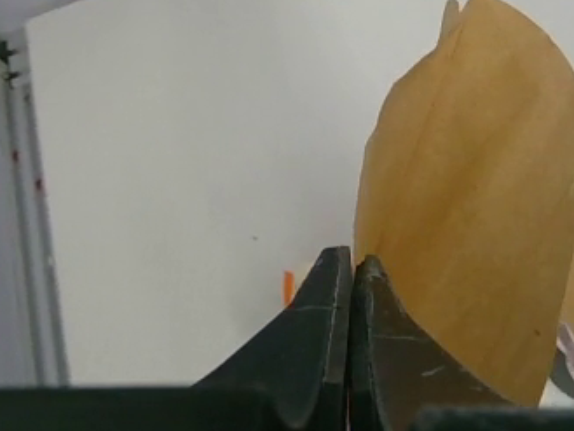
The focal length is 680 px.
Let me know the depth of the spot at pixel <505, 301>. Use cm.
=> around 15.8cm
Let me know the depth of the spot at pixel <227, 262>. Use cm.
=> around 60.7cm
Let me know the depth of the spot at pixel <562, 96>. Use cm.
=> around 16.5cm
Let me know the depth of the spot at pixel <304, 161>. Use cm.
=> around 61.7cm
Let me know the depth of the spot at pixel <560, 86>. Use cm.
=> around 16.5cm
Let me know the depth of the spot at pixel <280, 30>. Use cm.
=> around 66.5cm
